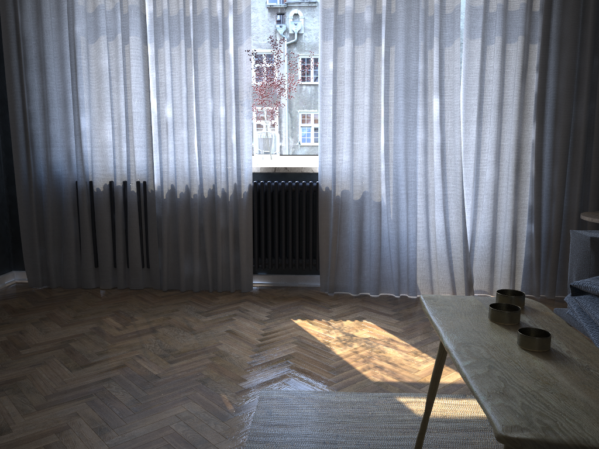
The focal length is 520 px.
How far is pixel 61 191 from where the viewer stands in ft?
11.5

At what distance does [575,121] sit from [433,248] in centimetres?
117

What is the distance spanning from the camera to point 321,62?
3253mm

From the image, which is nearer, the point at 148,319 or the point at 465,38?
the point at 148,319

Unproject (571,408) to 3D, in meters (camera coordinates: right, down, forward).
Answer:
(0.43, 0.28, 0.82)

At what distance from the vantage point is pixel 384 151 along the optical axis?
3.31 metres

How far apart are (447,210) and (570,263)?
1023 millimetres

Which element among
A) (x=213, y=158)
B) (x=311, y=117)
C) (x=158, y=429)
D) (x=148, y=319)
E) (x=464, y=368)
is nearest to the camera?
(x=464, y=368)

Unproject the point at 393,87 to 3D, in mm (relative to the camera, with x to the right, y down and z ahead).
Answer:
(585, -900, 3210)

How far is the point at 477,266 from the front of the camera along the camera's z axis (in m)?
3.40

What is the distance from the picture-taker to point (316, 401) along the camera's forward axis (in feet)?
6.47

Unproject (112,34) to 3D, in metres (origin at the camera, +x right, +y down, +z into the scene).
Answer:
(-1.19, -1.26, 3.31)

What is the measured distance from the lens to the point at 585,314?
79.6 inches

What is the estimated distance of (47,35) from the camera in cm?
336

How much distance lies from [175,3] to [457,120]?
190 centimetres

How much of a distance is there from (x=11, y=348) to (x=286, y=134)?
219 centimetres

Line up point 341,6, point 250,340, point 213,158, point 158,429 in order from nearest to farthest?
point 158,429 < point 250,340 < point 341,6 < point 213,158

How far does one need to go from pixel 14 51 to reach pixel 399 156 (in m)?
2.58

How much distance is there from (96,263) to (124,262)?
7.9 inches

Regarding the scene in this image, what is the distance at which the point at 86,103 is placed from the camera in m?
3.41

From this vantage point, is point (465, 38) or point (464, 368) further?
point (465, 38)

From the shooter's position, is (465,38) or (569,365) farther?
(465,38)

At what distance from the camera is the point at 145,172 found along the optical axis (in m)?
3.46
